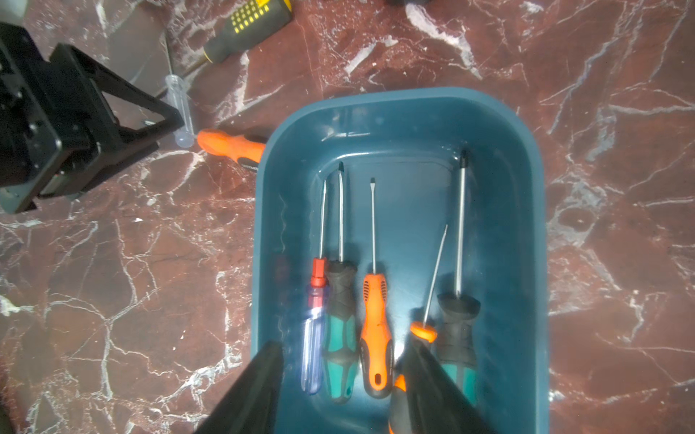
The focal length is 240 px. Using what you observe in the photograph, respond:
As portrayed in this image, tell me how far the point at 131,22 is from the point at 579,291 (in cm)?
50.4

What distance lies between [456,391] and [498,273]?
0.405ft

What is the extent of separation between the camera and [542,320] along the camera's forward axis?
0.407 ft

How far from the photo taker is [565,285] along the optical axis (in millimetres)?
175

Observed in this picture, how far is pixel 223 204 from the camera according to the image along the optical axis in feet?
0.81

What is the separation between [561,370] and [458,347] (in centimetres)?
8.0

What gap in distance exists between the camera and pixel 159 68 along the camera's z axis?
0.27 meters

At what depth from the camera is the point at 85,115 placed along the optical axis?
145 mm

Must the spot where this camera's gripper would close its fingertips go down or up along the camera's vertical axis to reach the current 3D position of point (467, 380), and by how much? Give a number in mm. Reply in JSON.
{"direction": "down", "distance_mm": 52}

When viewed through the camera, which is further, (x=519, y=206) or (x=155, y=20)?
(x=155, y=20)

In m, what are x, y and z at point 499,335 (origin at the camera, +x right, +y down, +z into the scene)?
(0.105, 0.075, 0.162)

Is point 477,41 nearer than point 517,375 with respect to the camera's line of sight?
No

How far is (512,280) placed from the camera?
0.15 meters

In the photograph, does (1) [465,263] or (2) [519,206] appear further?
(1) [465,263]

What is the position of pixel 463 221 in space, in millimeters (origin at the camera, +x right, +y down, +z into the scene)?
(89, 5, 179)

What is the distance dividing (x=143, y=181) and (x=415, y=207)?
293 mm

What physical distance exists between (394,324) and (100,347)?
1.108ft

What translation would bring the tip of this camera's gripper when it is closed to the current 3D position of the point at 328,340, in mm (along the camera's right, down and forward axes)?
(-11, 42, 96)

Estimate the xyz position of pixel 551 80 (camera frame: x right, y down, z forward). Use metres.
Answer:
(0.156, -0.093, 0.181)

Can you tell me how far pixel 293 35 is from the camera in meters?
0.23

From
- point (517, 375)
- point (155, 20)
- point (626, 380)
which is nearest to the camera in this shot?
point (517, 375)

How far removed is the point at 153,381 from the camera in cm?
26.1

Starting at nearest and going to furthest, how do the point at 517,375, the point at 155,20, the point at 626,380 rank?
the point at 517,375 < the point at 626,380 < the point at 155,20

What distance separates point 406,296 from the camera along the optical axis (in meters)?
0.20

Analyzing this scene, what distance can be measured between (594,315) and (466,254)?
0.09m

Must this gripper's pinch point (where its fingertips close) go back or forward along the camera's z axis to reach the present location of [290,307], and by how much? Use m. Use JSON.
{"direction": "forward", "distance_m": 0.093}

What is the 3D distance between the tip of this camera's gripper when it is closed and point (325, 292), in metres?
0.11
